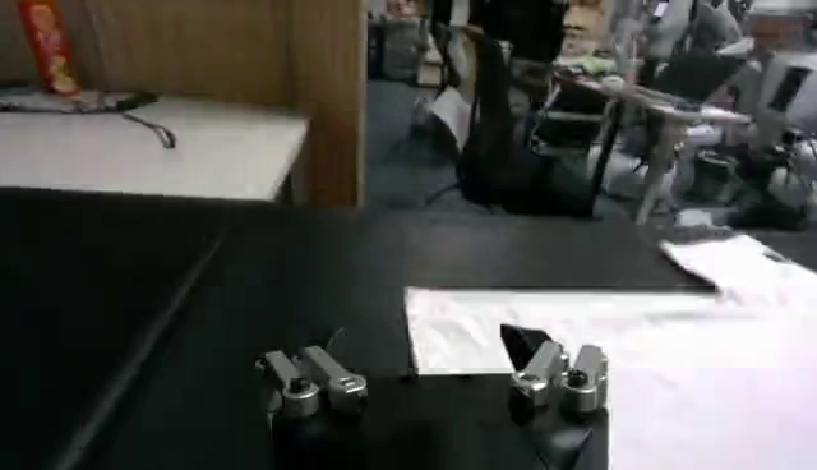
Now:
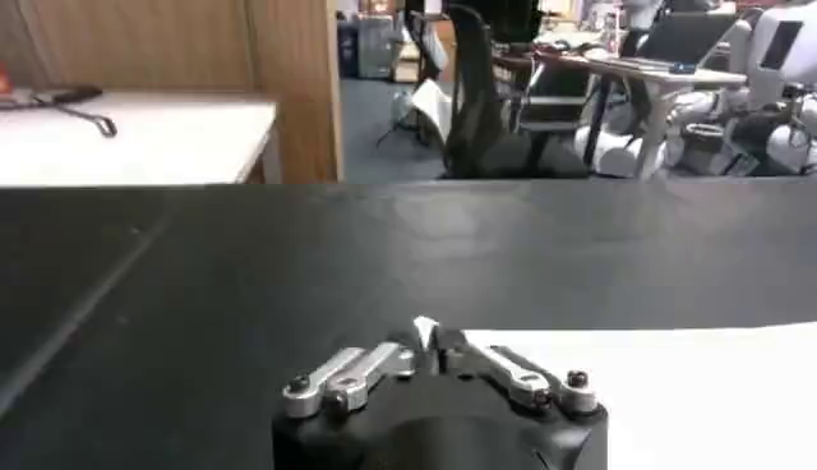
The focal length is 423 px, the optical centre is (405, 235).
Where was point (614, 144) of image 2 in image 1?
[625, 165]
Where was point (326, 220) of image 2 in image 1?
[350, 243]
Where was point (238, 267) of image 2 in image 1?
[283, 279]
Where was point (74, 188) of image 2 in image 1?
[149, 198]
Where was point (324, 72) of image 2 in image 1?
[353, 90]
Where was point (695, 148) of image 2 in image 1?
[705, 175]
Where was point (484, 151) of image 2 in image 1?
[495, 170]
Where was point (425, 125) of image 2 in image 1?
[443, 132]
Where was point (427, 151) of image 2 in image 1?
[442, 158]
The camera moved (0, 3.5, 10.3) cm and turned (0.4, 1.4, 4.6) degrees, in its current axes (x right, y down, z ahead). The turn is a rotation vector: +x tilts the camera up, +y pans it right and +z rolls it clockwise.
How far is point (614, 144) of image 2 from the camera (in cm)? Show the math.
Match in image 1: (625, 165)
Lens distortion: small
With the camera's turn undone = (625, 165) rotated by (-0.4, -1.4, -4.6) degrees = (606, 152)
Shift in x = 606 - 614 = -8 px, too small to triangulate
Depth by eye: about 259.8 cm
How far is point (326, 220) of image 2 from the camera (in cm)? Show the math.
Match in image 1: (350, 243)
Lens distortion: small
With the camera's turn undone = (350, 243) rotated by (-0.4, -1.4, -4.6) degrees = (340, 251)
Shift in y = 251 - 220 = 31 px
Pixels from centre = 251 - 235 = 16 px
Depth = (focal length * move down - pixels from centre * move ahead) / shift = (423 * 3.5 - 16 * 10.3) / 31 = (1480.5 - 164.8) / 31 = 1315.7 / 31 = 42.4 cm
